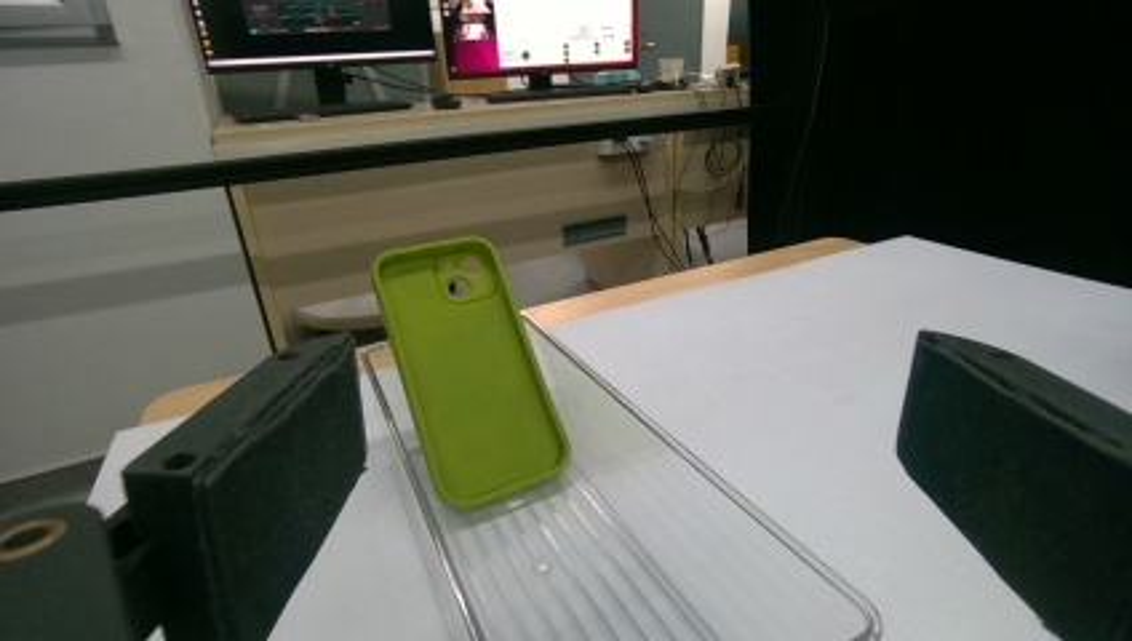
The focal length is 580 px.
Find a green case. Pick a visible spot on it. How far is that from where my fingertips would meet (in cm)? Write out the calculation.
Where the fingertips would meet: pixel (621, 353), depth ≈ 11.2 cm
Green case: pixel (481, 407), depth ≈ 32.1 cm
Ahead = object depth - fingertip depth = 32.1 - 11.2 = 20.9 cm
Right of the fingertips ≈ -5.7 cm
Down from the fingertips ≈ 4.2 cm
Total distance = √(ahead² + right² + down²) = √(20.9² + (-5.7)² + 4.2²) = 22.1 cm
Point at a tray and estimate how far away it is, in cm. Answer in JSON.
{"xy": [626, 554], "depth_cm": 27.2}
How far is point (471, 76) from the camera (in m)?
1.775
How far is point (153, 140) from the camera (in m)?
1.146
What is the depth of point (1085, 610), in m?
0.064
